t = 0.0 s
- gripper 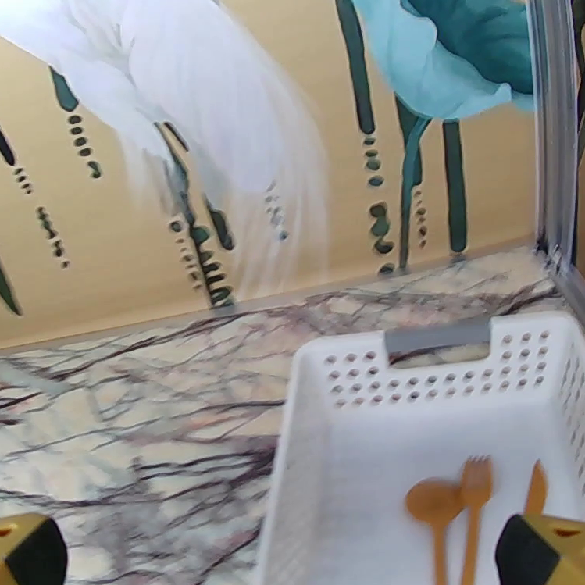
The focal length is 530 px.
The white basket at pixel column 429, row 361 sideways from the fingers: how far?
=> 10.6 cm right.
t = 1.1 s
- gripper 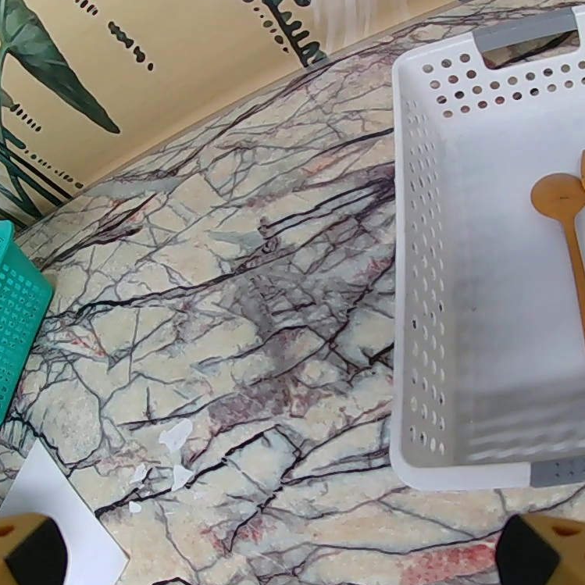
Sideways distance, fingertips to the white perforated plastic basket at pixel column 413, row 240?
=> 6.9 cm right.
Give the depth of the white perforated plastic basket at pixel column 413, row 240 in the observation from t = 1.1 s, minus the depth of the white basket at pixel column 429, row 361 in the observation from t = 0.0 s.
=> -9.1 cm.
